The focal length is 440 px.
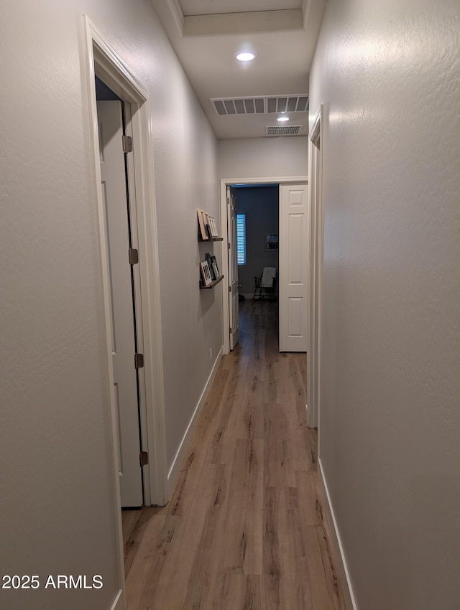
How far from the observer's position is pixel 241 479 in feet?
9.27

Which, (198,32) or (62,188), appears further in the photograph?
(198,32)

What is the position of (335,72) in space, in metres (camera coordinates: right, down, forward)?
(0.49, -1.07, 2.04)

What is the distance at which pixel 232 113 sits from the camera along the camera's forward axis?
440cm

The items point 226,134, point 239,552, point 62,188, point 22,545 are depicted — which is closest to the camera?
point 22,545

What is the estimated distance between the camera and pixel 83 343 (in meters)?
1.45

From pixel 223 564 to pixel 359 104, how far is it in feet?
6.72

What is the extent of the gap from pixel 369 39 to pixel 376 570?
1609mm

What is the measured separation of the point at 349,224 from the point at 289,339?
4221mm

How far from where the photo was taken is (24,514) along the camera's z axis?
3.63ft

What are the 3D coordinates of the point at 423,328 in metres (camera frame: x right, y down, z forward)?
(0.40, 0.05, 0.91)

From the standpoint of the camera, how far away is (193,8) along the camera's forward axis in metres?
2.58

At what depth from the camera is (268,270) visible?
414 inches

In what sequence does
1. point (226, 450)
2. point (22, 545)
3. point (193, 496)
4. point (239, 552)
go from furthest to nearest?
point (226, 450) → point (193, 496) → point (239, 552) → point (22, 545)

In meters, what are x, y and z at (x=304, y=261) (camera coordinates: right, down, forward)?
(0.94, -0.55, 5.62)

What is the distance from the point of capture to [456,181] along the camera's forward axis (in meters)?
0.75

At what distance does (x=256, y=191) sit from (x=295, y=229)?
5240 millimetres

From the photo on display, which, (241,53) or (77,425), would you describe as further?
(241,53)

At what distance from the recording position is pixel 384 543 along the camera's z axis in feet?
4.05

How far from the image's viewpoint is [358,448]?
1.58 m

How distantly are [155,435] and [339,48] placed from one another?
83.2 inches

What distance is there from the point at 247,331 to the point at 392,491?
6.08 meters
